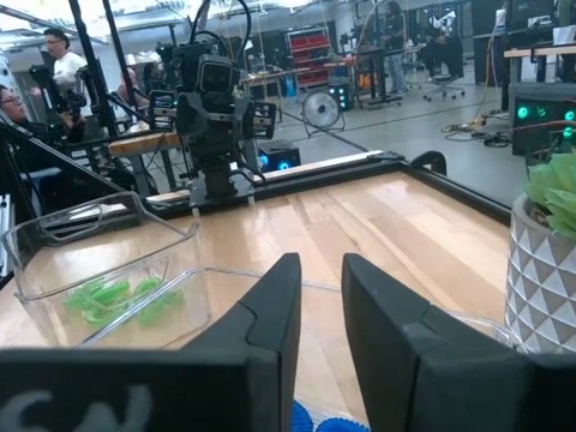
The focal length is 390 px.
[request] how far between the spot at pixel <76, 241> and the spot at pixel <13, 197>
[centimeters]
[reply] 23.3cm
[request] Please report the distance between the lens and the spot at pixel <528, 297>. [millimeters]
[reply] 266mm
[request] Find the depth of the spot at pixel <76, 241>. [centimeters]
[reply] 61.2cm
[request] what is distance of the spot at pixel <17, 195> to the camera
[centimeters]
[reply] 73.0cm
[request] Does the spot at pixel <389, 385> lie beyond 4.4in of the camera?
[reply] nope
